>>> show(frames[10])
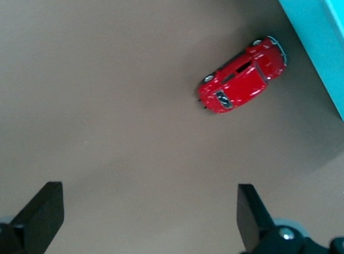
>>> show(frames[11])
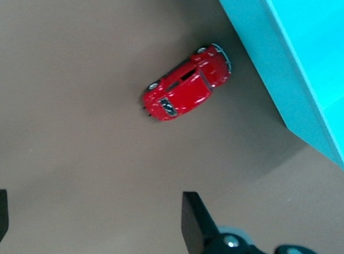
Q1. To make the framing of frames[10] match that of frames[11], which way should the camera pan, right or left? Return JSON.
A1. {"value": "right"}

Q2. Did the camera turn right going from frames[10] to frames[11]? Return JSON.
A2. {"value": "yes"}

